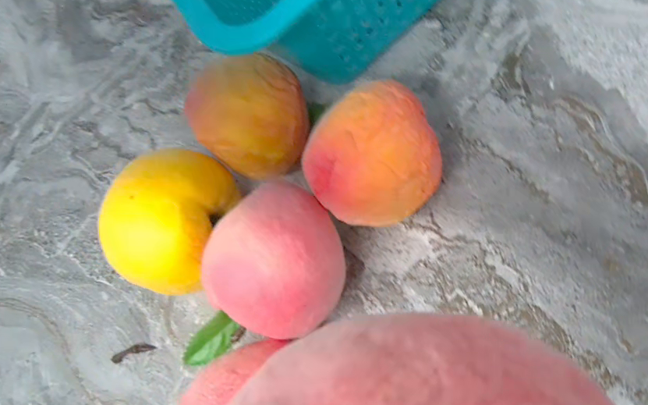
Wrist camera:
Tell me by how much the spot at <316, 80> is farther from the camera than the spot at <609, 111>.

10.2 centimetres.

how about the spot at <384, 282>, is it farther than 10 centimetres from the camera

Yes.

Given 40 centimetres, is the spot at <374, 147> nearer the camera than that?

Yes.

